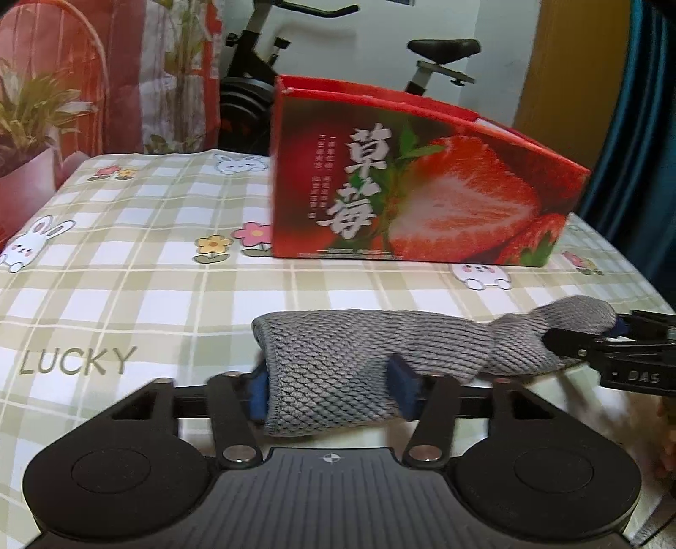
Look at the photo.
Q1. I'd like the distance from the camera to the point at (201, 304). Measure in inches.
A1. I'd estimate 7.8 in.

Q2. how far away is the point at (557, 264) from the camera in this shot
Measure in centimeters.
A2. Close to 32.4 cm.

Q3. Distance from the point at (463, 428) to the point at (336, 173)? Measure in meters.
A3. Close to 0.179 m.

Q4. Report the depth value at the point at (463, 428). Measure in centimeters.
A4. The point at (463, 428) sits about 15.1 cm away.

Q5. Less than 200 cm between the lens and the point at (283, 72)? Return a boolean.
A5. true

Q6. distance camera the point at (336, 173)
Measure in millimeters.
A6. The camera is 207 mm from the point at (336, 173).

